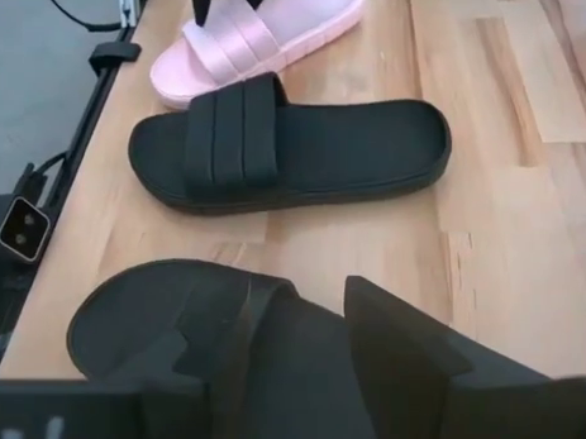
Could you work out how far sideways the hand has to go to line up with the pink slide at (248, 41)? Measure in millimeters.
25 mm to the left.

Could you work out how far sideways the hand has to go to line up with the textured footbed at (361, 152)? Measure in millimeters.
69 mm to the right.

Could you work out how far sideways the hand has to go to line up with the strap at (232, 163)? Measure in millimeters.
34 mm to the left.

how much further does the gripper need to advance to be level with the textured footbed at (361, 152)
Measure in millimeters.
Roughly 235 mm.

In the wrist cam view, is the pink slide at (248, 41) up or down from where the gripper points, and by how much? Measure in millimeters.
78 mm up.

Along the tool's pointing axis, how far past the tip is the pink slide at (248, 41)? Measure in millimeters.
Roughly 336 mm.

tcp to the strap at (232, 163) along the approach axis, how far
Measure in millimeters.
Roughly 213 mm.

